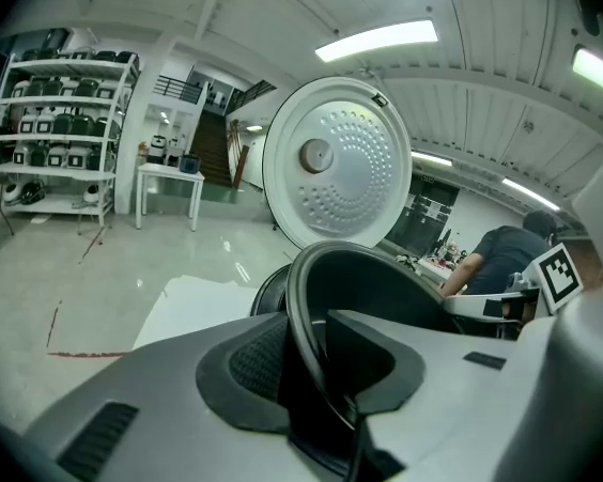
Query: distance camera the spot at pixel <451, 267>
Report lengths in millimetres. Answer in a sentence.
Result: The spot at pixel <451, 267> has a depth from the camera of 1738 millimetres.
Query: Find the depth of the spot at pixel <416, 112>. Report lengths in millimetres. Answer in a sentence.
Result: The spot at pixel <416, 112> lies at roughly 1860 millimetres from the camera.
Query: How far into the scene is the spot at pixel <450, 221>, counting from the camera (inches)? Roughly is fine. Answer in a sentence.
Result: The depth of the spot at pixel <450, 221> is 136 inches.
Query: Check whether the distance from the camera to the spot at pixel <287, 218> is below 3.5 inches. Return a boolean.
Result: False
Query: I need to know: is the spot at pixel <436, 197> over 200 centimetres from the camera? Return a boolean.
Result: True
